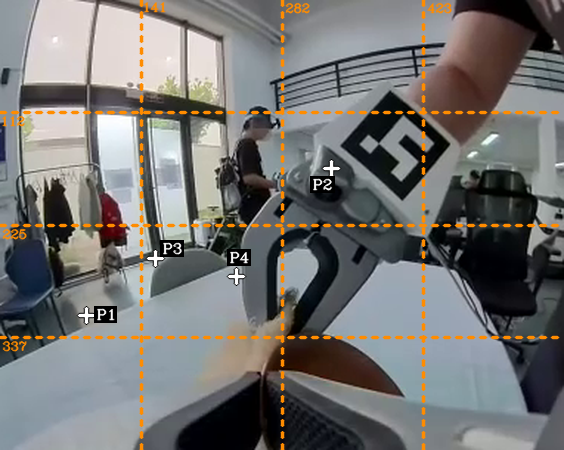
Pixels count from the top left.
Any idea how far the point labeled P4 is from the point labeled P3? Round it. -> 3.3 m
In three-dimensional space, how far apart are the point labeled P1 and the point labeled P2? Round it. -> 2.5 m
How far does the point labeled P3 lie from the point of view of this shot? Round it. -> 3.3 m
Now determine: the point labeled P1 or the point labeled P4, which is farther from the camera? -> the point labeled P1
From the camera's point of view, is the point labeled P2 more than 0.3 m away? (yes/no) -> no
